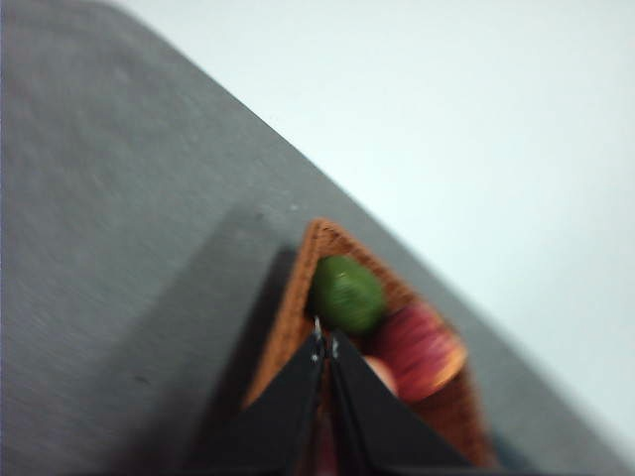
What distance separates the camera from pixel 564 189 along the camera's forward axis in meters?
0.719

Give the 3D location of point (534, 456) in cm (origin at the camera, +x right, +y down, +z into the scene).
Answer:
(23.9, 25.8, 53.2)

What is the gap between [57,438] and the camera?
0.651 feet

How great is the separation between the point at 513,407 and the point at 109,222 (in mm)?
536

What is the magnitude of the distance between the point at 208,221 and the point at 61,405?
215mm

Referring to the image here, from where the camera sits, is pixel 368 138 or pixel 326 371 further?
pixel 368 138

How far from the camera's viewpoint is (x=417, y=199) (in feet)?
2.462

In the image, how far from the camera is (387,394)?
0.092 meters

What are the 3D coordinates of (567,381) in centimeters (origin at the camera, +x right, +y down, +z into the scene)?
(45.1, 27.5, 86.4)

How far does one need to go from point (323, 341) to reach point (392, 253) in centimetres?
57.8

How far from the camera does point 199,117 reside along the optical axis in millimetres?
554

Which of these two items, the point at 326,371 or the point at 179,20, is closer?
the point at 326,371

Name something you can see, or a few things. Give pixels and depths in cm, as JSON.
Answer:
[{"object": "green fruit", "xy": [347, 294], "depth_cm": 36.5}, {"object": "basket", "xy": [289, 328], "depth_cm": 26.0}]

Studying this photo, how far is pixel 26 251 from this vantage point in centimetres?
25.5

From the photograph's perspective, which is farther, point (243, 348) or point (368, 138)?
point (368, 138)

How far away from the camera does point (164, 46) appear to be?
25.53 inches

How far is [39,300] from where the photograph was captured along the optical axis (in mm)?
239

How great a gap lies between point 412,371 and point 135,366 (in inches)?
8.23
